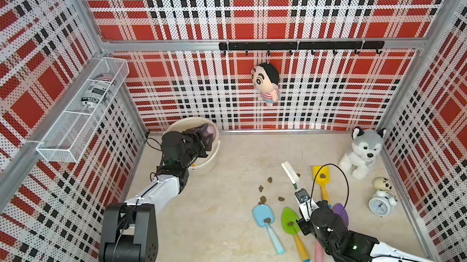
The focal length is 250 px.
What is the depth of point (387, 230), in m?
0.909
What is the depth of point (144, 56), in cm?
96.1
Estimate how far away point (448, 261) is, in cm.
85.4
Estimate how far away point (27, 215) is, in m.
0.627
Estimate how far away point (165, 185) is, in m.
0.619
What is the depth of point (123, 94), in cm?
105.3
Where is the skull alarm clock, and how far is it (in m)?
(380, 204), 0.918 m
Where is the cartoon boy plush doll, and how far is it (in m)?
(265, 78), 0.921 m
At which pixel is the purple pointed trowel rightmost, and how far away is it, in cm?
(339, 209), 96.7 cm
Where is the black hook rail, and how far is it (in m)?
(246, 46), 0.899 m
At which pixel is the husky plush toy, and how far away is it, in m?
(366, 145), 0.931 m
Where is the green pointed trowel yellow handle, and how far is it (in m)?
(289, 222), 0.935 m
